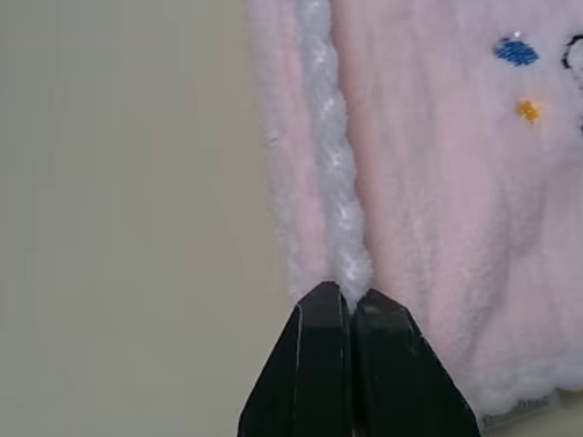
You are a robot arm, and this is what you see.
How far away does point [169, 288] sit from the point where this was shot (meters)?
0.166 m.
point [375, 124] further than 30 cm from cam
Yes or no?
No.
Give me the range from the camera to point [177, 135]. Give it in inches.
6.9 in.
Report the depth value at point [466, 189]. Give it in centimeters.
14.6 cm.
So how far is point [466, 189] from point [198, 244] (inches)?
2.7 in.
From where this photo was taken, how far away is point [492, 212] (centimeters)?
14.4 cm.
